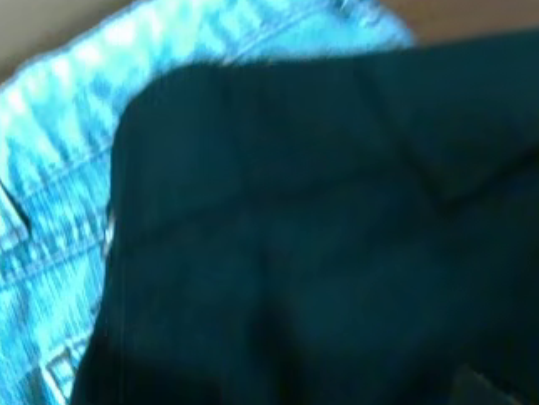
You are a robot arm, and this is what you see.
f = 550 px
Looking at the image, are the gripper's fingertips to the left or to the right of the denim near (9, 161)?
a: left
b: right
b
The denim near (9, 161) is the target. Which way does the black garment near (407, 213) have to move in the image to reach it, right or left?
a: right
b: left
b
